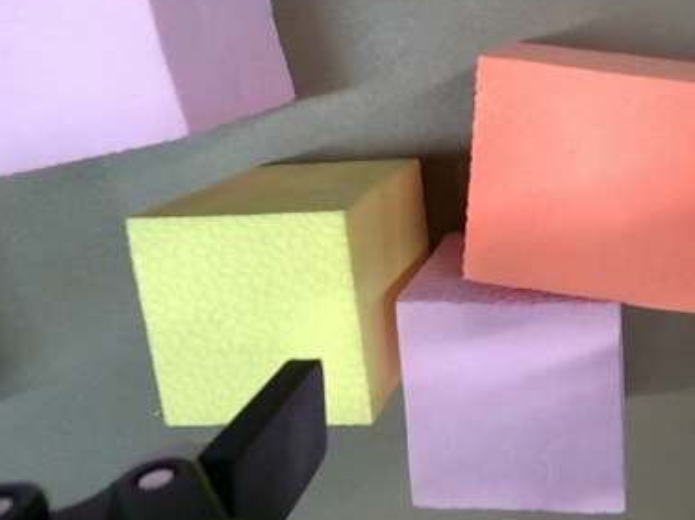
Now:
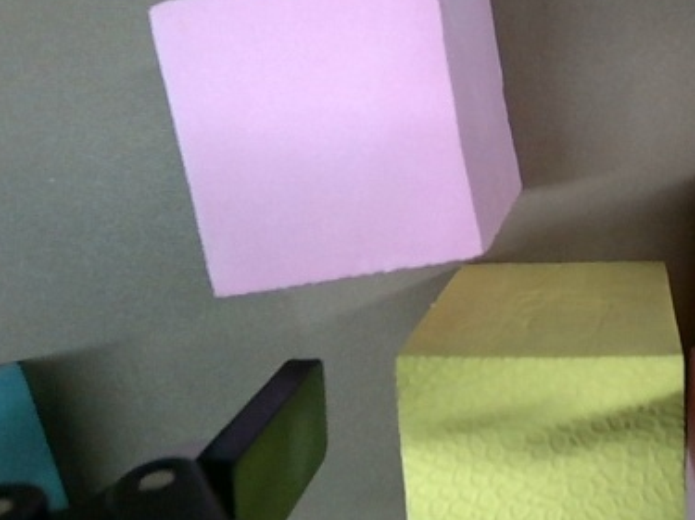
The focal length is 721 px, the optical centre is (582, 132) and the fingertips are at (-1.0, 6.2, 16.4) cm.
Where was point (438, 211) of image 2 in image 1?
[150, 101]
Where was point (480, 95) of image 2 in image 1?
[217, 13]
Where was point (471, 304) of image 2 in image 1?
[230, 187]
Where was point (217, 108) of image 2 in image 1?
out of view
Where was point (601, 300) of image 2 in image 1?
[331, 183]
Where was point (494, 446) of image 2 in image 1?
[209, 289]
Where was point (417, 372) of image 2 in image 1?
[149, 230]
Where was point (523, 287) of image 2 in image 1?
[283, 176]
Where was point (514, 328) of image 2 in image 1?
[240, 200]
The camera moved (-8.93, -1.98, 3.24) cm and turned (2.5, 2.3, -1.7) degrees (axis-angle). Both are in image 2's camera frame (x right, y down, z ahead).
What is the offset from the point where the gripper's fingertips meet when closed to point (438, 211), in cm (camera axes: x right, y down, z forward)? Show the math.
Match in image 1: (150, 101)
Lens distortion: small
Corrected for the turn = (150, 101) rotated by (-2.5, -2.3, 1.7) degrees = (111, 119)
Disparity in x = 111 − 438 = -327 px
Pixels from centre = 111 − 582 = -471 px
Depth = (focal length × move right − pixels from centre × move ahead) ÷ disparity = (721 × (-8.93) − (-471) × 3.24) ÷ (-327) = (-6438.53 − (-1526.04)) ÷ (-327) = -4912.49 ÷ (-327) = 15.0 cm
Right of the camera = (x − centre x) × depth ÷ focal length = (438 − 582) × 15.0 ÷ 721 = -3.0 cm
Down from the camera = (y − centre y) × depth ÷ focal length = (211 − 132) × 15.0 ÷ 721 = 1.6 cm
Offset = (right, down, depth) − fingertips = (-3.0, 1.6, 15.0) − (-1.0, 6.2, 16.4) = (-2.0, -4.6, -1.4) cm
If I closed now, would that point be between the fingertips? no
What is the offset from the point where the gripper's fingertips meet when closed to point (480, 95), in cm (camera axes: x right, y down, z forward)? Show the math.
Match in image 1: (217, 13)
Lens distortion: small
Corrected for the turn = (217, 13) rotated by (-2.5, -2.3, 1.7) degrees = (186, 32)
Disparity in x = 186 − 480 = -294 px
Pixels from centre = 186 − 582 = -396 px
Depth = (focal length × move right − pixels from centre × move ahead) ÷ disparity = (721 × (-8.93) − (-396) × 3.24) ÷ (-294) = (-6438.53 − (-1283.04)) ÷ (-294) = -5155.49 ÷ (-294) = 17.5 cm
Right of the camera = (x − centre x) × depth ÷ focal length = (480 − 582) × 17.5 ÷ 721 = -2.5 cm
Down from the camera = (y − centre y) × depth ÷ focal length = (95 − 132) × 17.5 ÷ 721 = -0.9 cm
Offset = (right, down, depth) − fingertips = (-2.5, -0.9, 17.5) − (-1.0, 6.2, 16.4) = (-1.5, -7.1, 1.1) cm
If I closed now, would that point be between the fingertips? no
